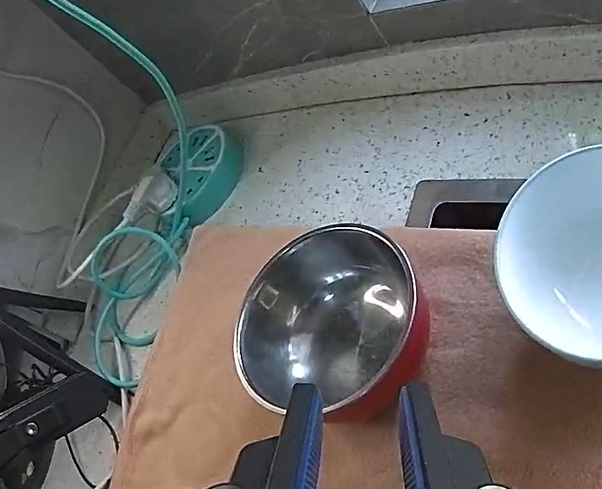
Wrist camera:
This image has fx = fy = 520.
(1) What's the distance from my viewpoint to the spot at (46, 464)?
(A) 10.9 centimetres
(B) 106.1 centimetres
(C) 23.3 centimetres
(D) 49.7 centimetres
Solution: D
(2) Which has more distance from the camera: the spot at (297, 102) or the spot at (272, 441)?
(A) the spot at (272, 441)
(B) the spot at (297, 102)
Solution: B
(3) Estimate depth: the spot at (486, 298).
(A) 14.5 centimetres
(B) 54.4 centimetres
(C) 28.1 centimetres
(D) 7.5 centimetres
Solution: C
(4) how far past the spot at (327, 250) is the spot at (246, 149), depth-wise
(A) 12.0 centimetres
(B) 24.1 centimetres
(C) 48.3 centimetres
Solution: B
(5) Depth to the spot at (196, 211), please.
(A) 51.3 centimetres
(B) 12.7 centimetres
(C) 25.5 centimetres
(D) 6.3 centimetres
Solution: A
